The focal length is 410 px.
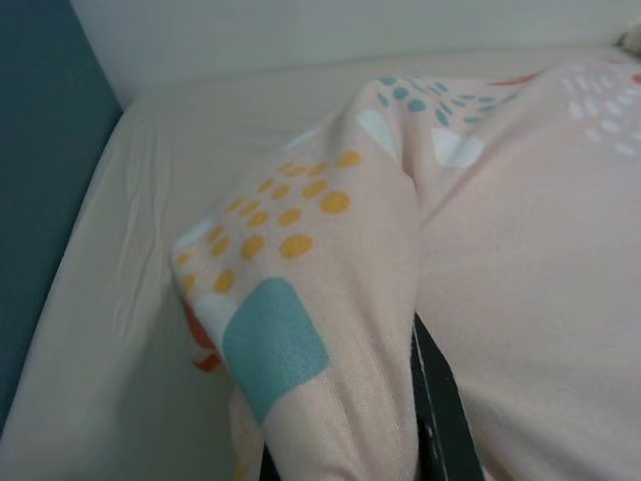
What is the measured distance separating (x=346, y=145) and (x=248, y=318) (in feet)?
0.201

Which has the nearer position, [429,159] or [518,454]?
[518,454]

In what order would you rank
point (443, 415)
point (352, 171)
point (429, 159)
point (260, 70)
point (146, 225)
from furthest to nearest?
point (260, 70) > point (146, 225) > point (429, 159) > point (352, 171) > point (443, 415)

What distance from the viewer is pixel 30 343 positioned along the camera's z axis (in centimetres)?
52.5

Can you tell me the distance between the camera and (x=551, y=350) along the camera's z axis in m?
0.104

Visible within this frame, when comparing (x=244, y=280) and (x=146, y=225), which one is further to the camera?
(x=146, y=225)

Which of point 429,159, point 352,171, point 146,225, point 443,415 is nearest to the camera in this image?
point 443,415

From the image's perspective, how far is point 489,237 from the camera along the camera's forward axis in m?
0.125

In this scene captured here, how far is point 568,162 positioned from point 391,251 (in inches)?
3.95

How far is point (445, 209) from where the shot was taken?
12.8 centimetres

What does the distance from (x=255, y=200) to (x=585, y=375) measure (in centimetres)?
9.5

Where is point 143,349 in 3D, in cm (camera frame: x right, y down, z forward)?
(-21.4, 12.9, 48.6)

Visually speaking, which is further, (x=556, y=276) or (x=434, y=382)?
(x=556, y=276)

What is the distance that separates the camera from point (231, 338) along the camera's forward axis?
0.082m

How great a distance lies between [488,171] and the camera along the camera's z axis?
0.453 ft

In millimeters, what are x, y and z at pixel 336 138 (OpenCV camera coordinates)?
(4, -31, 126)

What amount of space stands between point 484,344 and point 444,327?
0.011 m

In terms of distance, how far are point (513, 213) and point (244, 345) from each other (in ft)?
0.318

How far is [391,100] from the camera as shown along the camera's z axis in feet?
0.469

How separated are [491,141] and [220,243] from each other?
9.9 cm

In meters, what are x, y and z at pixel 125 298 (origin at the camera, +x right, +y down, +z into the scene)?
(-0.260, 0.076, 0.536)

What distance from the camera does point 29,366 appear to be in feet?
1.582

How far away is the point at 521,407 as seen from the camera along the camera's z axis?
94mm
